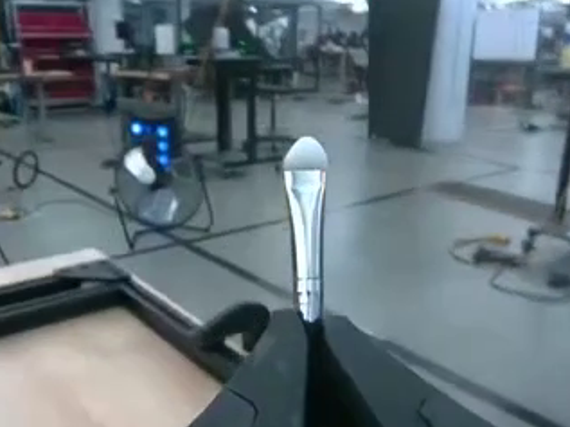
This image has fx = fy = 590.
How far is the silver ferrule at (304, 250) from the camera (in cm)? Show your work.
True size ≈ 2.6 cm
Edge pixels: (304, 170), (304, 319)
Size in the image = 319 - 170 = 149 px
Distance from the camera = focal length * true size / size in the image = 590 * 2.6 / 149 = 10.3 cm
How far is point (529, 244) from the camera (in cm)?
315.1
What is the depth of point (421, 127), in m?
5.282
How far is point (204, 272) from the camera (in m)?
2.863
